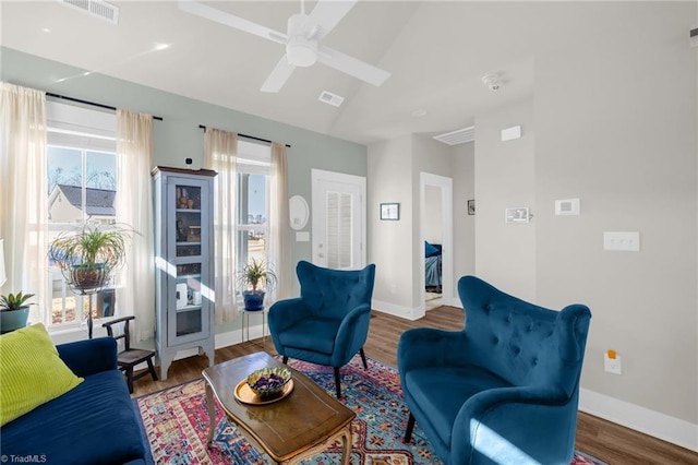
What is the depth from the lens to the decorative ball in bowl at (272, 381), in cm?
158.4
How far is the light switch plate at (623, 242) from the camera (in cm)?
208.4
